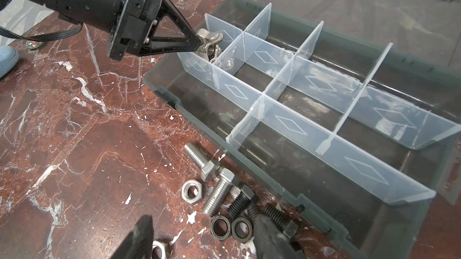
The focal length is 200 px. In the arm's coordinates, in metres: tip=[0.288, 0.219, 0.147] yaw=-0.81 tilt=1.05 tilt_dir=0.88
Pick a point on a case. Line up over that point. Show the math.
Case: pixel (309, 201)
Going straight down, the gripper lands at: (225, 237)
Error right in the image ≈ 0.074 m
Error up in the image ≈ 0.022 m
Image right, in the arm's axes = (cos(yaw), sin(yaw)) = (cos(-0.81), sin(-0.81)) = (0.689, -0.724)
Image up, in the arm's axes = (-sin(yaw), cos(yaw)) = (0.724, 0.689)
Move = error right × image right + error up × image up = 0.074 × (0.689, -0.724) + 0.022 × (0.724, 0.689) = (0.067, -0.038) m
Goal = tip + move = (0.288, 0.219) + (0.067, -0.038) = (0.355, 0.181) m
Distance to move = √(0.067² + (-0.038)²) = 0.077 m
Already lined up (within 0.02 m)? 0.077 ≥ 0.02, so no
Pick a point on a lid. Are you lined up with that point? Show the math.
Lid: pixel (355, 8)
Going straight down, the gripper lands at: (225, 237)
Error right in the image ≈ 0.231 m
Error up in the image ≈ 0.292 m
Image right, in the arm's axes = (cos(yaw), sin(yaw)) = (cos(-0.81), sin(-0.81)) = (0.689, -0.724)
Image up, in the arm's axes = (-sin(yaw), cos(yaw)) = (0.724, 0.689)
Move = error right × image right + error up × image up = 0.231 × (0.689, -0.724) + 0.292 × (0.724, 0.689) = (0.371, 0.034) m
Goal = tip + move = (0.288, 0.219) + (0.371, 0.034) = (0.659, 0.253) m
Distance to move = √(0.371² + 0.034²) = 0.373 m
Lined up (within 0.02 m)? 0.373 ≥ 0.02, so no
